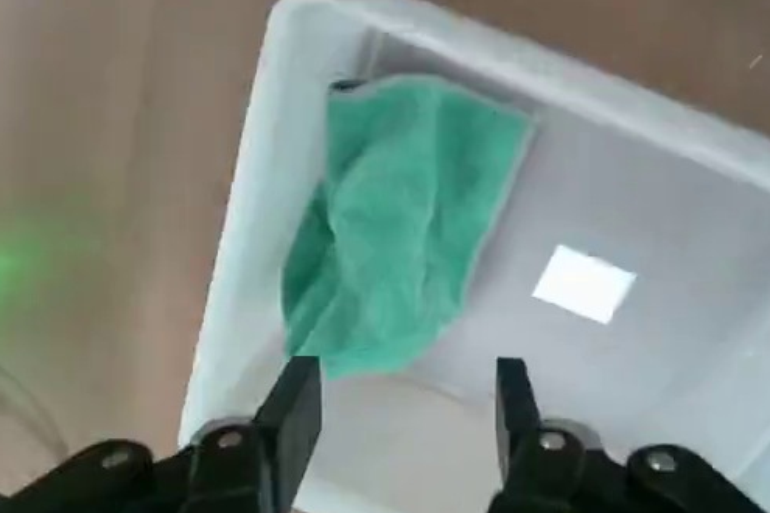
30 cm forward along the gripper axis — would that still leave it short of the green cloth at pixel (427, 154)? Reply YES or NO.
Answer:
NO.
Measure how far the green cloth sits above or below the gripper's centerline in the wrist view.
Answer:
Up 5.0 cm.
